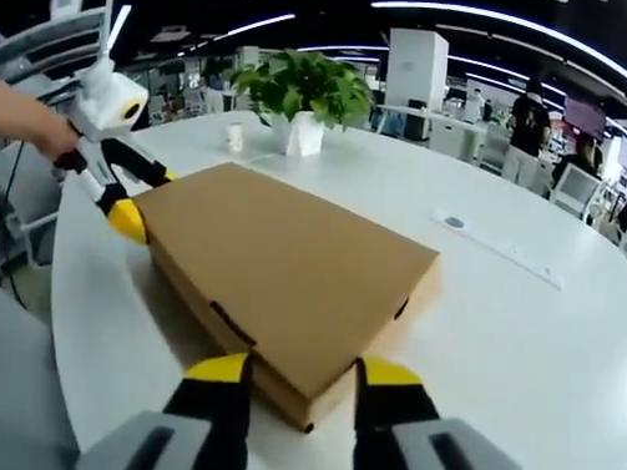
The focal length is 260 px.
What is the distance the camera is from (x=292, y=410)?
112mm

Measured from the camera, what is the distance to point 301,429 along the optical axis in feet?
0.502

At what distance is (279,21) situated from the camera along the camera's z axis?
14.129 feet

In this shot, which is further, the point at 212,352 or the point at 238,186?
the point at 238,186

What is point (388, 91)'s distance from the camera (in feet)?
15.950

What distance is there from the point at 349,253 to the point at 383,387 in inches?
3.91

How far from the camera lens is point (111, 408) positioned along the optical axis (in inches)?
5.16

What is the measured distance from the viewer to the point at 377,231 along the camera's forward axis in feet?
0.640

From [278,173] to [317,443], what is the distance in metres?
0.519

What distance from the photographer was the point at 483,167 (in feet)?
8.216

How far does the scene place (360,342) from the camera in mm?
114

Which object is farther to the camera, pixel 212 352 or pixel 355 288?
pixel 212 352

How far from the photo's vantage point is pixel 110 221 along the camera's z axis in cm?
19.4

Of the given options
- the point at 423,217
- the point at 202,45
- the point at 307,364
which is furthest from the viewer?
the point at 202,45

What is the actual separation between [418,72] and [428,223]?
5459mm

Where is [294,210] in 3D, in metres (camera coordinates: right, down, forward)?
(-0.015, -0.021, 0.218)

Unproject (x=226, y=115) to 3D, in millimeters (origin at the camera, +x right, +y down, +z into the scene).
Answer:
(-548, -766, 1484)

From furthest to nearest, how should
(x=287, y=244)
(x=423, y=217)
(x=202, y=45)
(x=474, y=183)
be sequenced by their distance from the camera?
1. (x=202, y=45)
2. (x=474, y=183)
3. (x=423, y=217)
4. (x=287, y=244)

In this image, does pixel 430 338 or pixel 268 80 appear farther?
pixel 268 80

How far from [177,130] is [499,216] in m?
1.334

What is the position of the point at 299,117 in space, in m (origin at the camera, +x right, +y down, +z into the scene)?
(-0.032, -0.298, 0.621)

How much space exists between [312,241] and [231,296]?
7.0 cm

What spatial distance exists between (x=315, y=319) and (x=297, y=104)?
517mm
